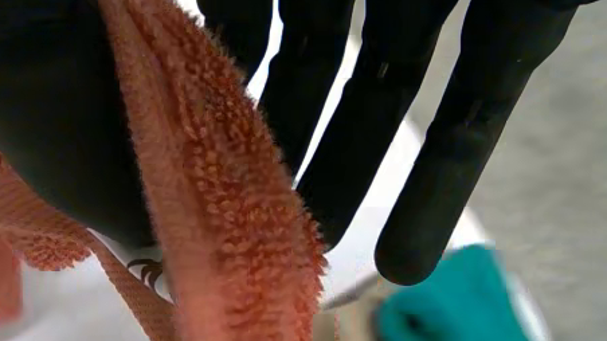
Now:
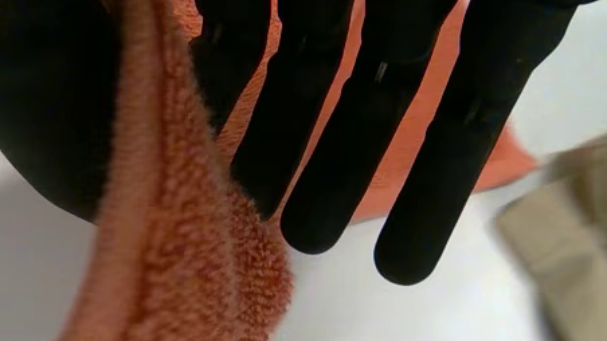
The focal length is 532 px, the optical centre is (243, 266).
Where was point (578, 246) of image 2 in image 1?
out of view
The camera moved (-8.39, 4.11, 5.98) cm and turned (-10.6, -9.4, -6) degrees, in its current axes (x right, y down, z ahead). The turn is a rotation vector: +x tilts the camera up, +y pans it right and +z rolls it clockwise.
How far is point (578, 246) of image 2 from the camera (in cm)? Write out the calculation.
Same point in image 1: out of view, so can't triangulate
Estimated depth: about 28.6 cm
